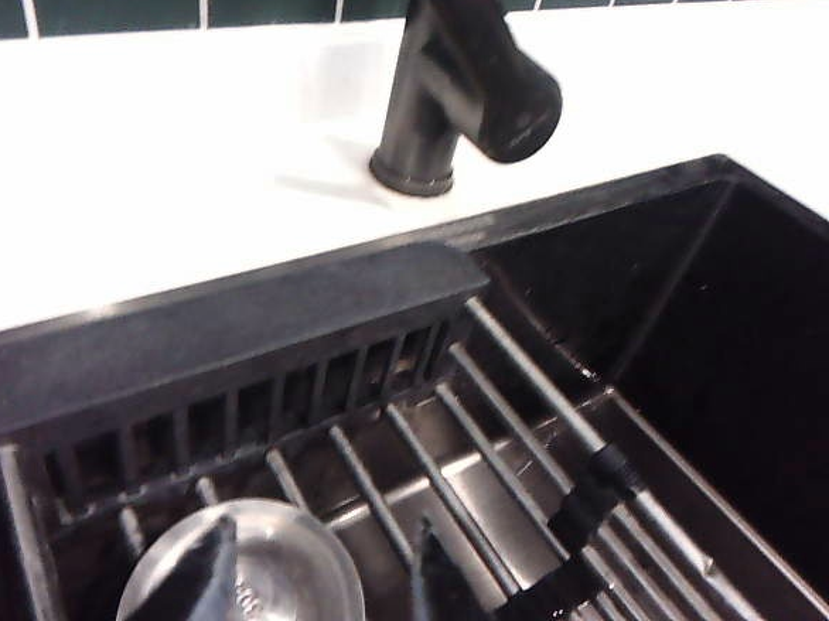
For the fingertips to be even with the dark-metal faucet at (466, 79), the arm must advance 21.1 cm.
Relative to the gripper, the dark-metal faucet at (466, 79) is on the right.
